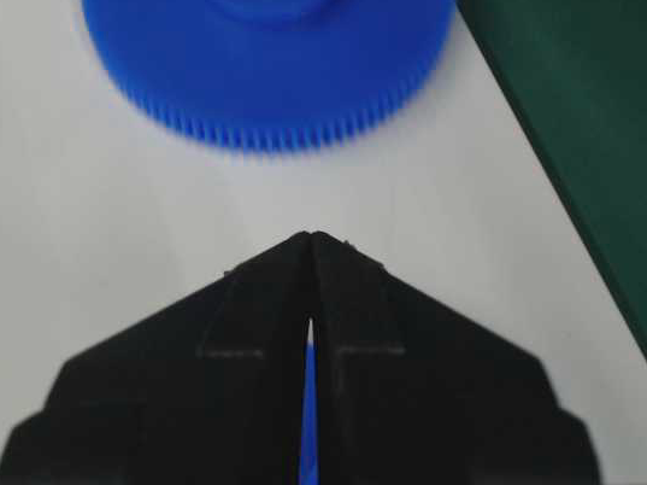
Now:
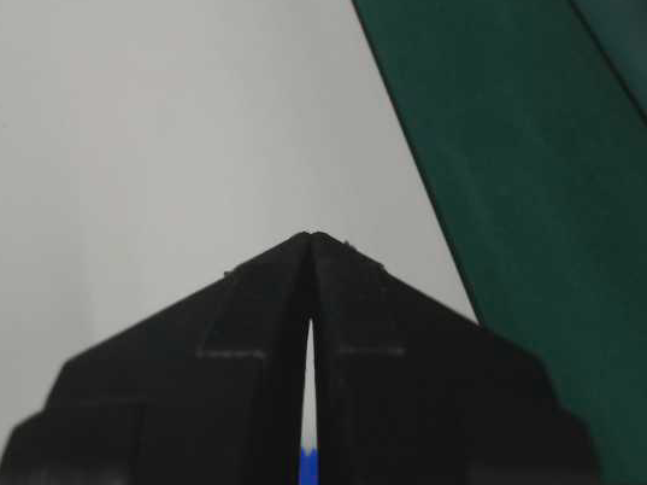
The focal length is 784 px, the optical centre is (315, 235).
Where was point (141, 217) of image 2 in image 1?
[144, 144]
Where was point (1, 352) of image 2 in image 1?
[28, 331]
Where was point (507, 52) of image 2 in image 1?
out of view
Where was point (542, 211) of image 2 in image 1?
[609, 27]
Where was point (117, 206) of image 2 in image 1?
[115, 137]
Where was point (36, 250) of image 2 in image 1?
[39, 207]
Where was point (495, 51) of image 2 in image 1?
out of view
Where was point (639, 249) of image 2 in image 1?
out of view
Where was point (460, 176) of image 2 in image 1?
[504, 5]
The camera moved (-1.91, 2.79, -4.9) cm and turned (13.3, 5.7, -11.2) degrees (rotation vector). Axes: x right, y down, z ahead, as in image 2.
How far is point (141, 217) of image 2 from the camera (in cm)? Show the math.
In image 1: (144, 144)
Lens distortion: small
Without the rotation = (144, 144) rotated by (-13.3, -5.7, 11.2) degrees = (65, 286)
Parallax in x = 65 - 141 = -76 px
Pixels from centre = 65 - 315 = -250 px
Depth = (focal length * move right - pixels from centre * move ahead) / parallax = (784 * (-1.91) - (-250) * (-4.9)) / (-76) = (-1497.44 - 1225) / (-76) = -2722.44 / (-76) = 35.8 cm
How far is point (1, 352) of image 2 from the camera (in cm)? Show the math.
In image 1: (28, 331)
Lens distortion: small
Without the rotation = (28, 331) rotated by (-13.3, -5.7, 11.2) degrees = (-115, 459)
Parallax in x = -115 - 1 = -116 px
Pixels from centre = -115 - 315 = -430 px
Depth = (focal length * move right - pixels from centre * move ahead) / parallax = (784 * (-1.91) - (-430) * (-4.9)) / (-116) = (-1497.44 - 2107) / (-116) = -3604.44 / (-116) = 31.1 cm
